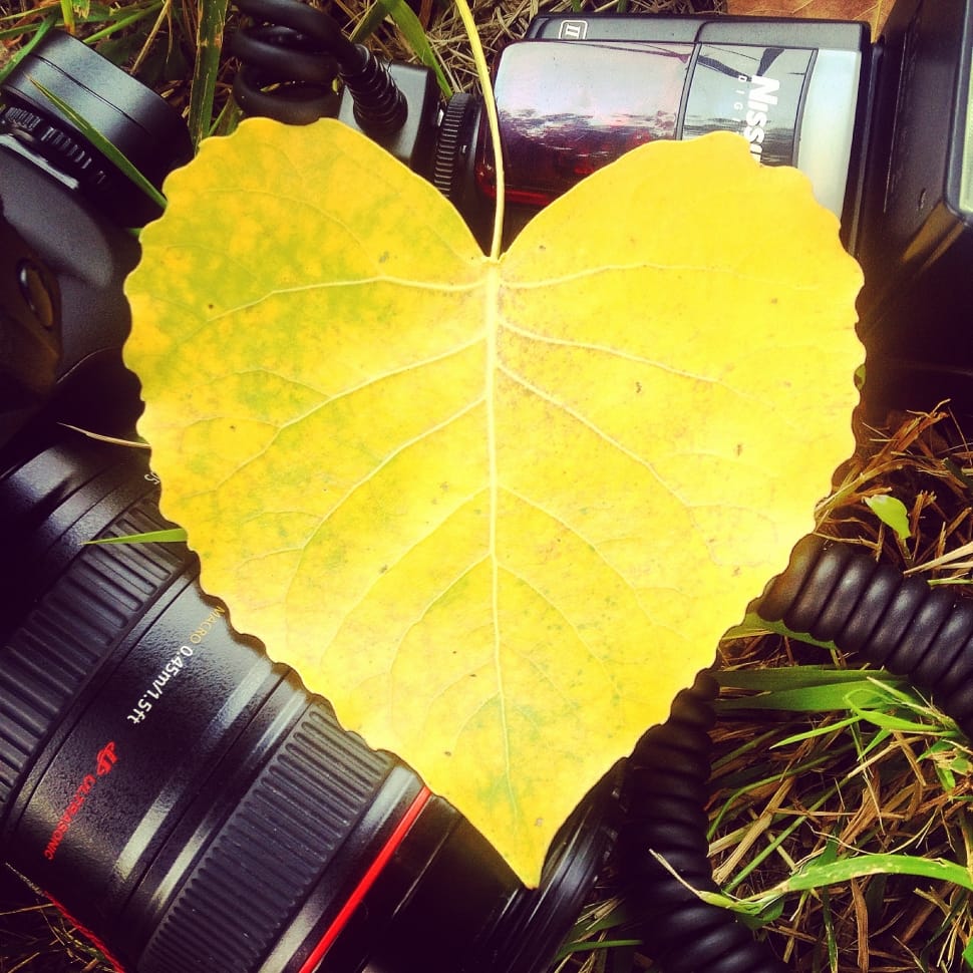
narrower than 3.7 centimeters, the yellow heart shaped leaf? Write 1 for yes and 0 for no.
0
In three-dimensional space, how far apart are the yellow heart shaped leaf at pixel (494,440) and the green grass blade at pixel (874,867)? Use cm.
10.7
